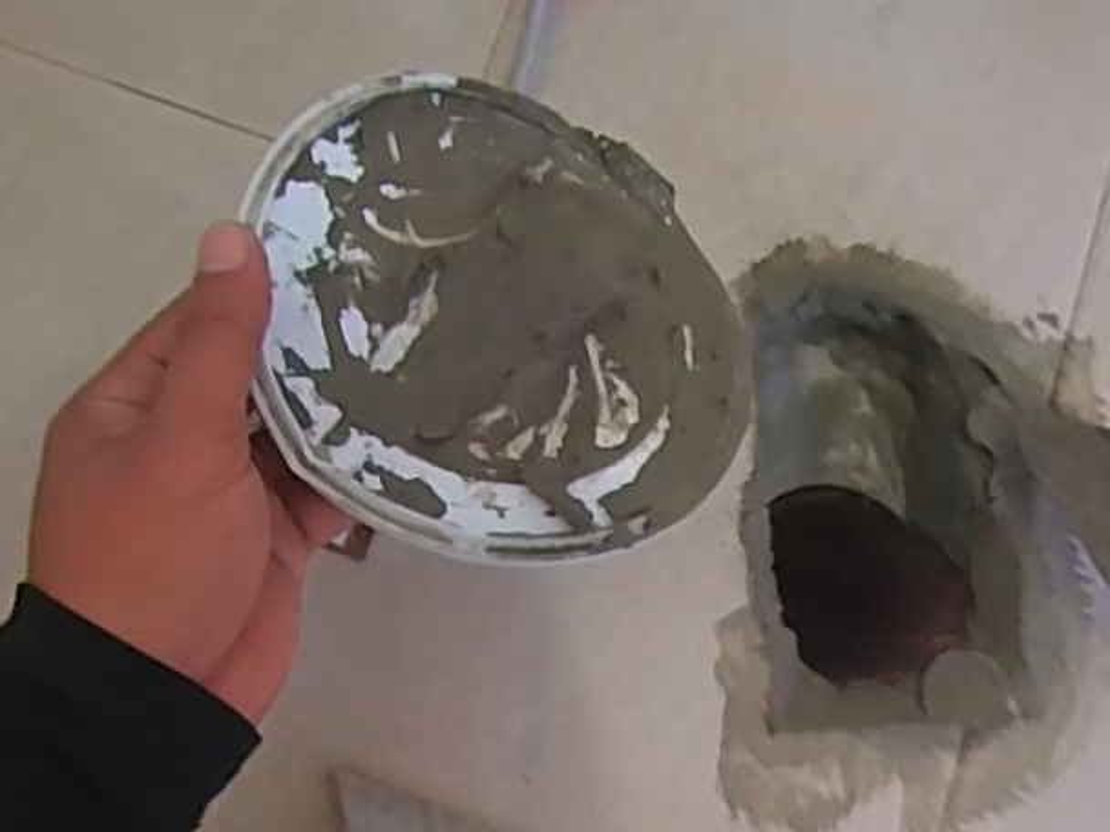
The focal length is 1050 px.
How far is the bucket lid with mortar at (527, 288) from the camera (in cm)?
33.2
